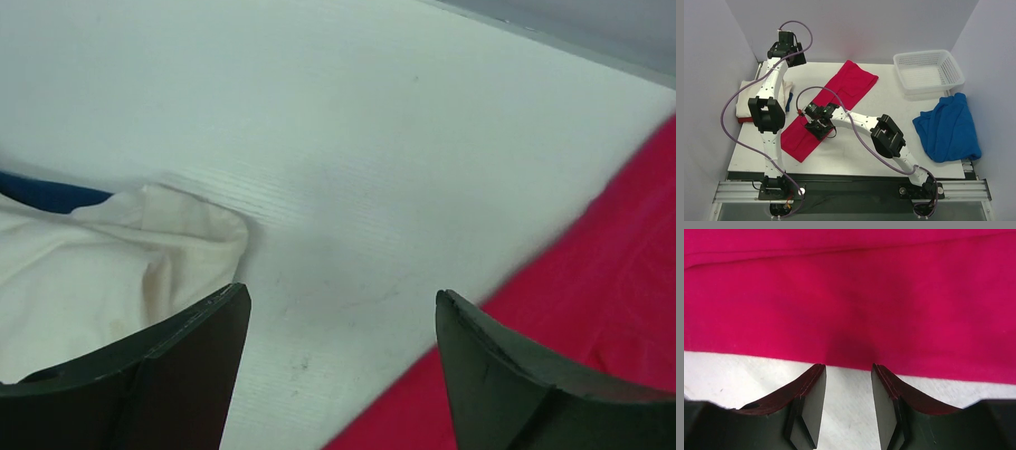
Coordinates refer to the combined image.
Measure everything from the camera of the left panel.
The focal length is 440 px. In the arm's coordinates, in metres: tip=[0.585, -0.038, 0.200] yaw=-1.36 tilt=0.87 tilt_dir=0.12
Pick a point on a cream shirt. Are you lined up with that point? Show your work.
Cream shirt: pixel (88, 276)
Where the gripper would land if lowered straight down: (324, 264)
Offset right in the image ≈ -0.129 m
Offset up in the image ≈ -0.002 m
Image right, in the arm's axes = (cos(yaw), sin(yaw)) = (cos(-1.36), sin(-1.36)) = (0.209, -0.978)
Image up, in the arm's axes = (-sin(yaw), cos(yaw)) = (0.978, 0.209)
Move = offset right · image right + offset up · image up = -0.129 · (0.209, -0.978) + (-0.002) · (0.978, 0.209) = (-0.029, 0.126) m
New position = tip + move = (0.585, -0.038) + (-0.029, 0.126) = (0.556, 0.088) m
Length of the move = √((-0.029)² + 0.126²) = 0.129 m
Lined up (within 0.02 m)? 0.129 ≥ 0.02, so no
